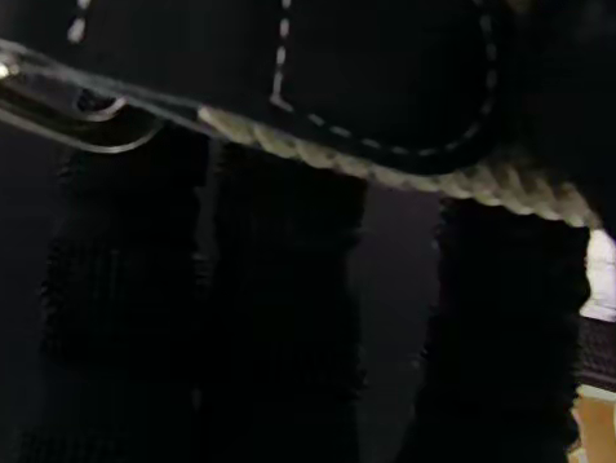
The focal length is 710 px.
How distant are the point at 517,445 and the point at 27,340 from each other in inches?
4.39

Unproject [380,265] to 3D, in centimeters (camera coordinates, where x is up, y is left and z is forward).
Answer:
(-0.9, -1.9, 20.1)

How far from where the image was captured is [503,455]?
4.28 inches

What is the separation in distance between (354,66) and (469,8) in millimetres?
18

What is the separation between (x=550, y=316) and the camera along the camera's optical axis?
111mm

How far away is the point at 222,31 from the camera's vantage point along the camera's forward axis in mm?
72

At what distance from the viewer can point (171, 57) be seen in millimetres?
69

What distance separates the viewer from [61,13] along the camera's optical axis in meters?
0.064

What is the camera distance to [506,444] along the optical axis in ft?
0.357

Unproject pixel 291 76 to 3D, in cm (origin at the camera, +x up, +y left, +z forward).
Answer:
(1.7, 0.2, 7.6)

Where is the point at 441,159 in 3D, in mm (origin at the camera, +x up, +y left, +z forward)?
(9, -15, 84)

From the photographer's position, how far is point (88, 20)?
0.215 ft

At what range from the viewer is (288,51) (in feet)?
0.247

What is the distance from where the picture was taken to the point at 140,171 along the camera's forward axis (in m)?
0.093
